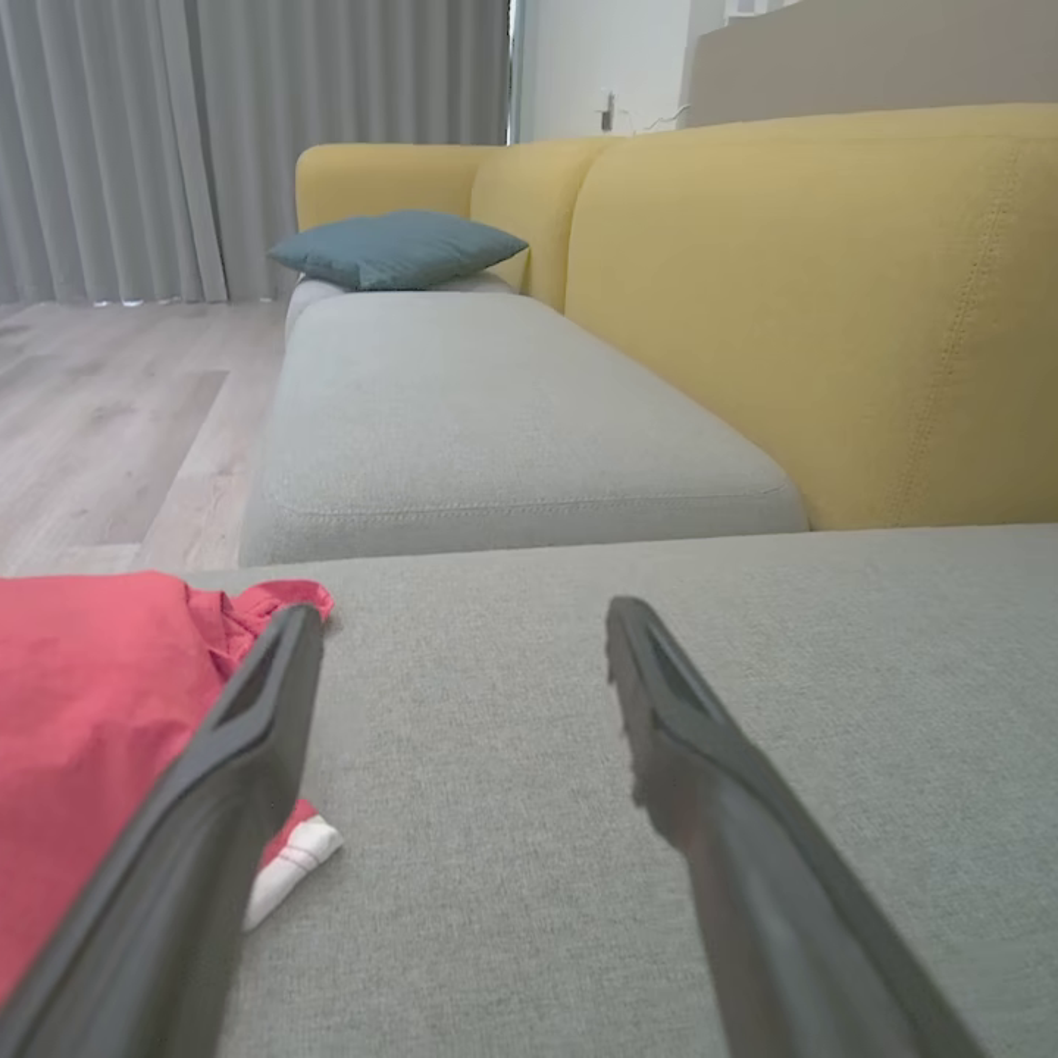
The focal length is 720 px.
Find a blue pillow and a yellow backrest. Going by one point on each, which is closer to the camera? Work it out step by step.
Blue pillow: at (410, 247), depth ≈ 165.0 cm
Yellow backrest: at (920, 284), depth ≈ 61.9 cm
Depths: 61.9 < 165.0
Closer: yellow backrest
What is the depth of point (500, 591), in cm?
44.5
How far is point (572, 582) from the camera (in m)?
0.452
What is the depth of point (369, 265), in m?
1.591
